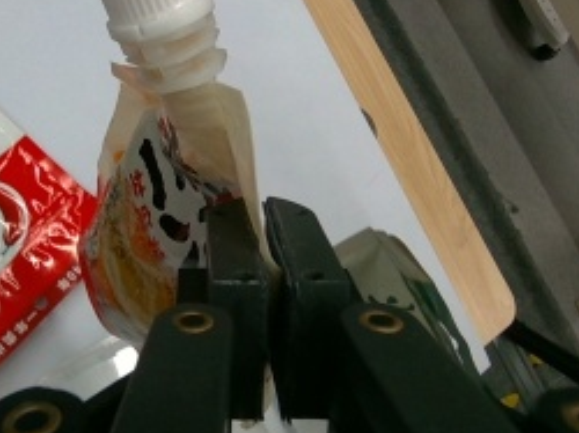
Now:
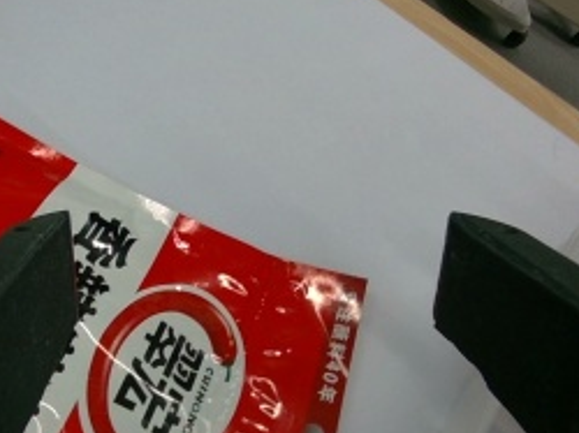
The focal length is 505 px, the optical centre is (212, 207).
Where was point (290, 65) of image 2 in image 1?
hidden
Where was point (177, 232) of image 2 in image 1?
[16, 148]
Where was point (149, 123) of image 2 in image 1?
[36, 58]
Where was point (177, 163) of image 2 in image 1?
[43, 96]
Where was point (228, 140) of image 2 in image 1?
[93, 90]
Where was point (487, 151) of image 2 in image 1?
[310, 163]
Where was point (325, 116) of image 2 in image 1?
hidden
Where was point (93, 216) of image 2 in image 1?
out of view
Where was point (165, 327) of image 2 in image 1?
out of view
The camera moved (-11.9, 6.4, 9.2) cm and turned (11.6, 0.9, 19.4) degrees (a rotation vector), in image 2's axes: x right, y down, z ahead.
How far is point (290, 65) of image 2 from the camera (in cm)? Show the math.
In image 1: hidden, so can't triangulate
Depth by eye ≈ 35.7 cm
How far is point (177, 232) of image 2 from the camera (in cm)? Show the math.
In image 1: (16, 148)
Lens distortion: small
Corrected for the turn = (16, 148) rotated by (-11.6, -0.9, -19.4) degrees = (14, 320)
Shift in x = 14 - 177 = -163 px
Pixels from centre = 14 - 212 = -198 px
Depth = (focal length × move right - pixels from centre × move ahead) / shift = (505 × (-11.9) - (-198) × 9.2) / (-163) = (-6009.5 - (-1821.6)) / (-163) = -4187.9 / (-163) = 25.7 cm
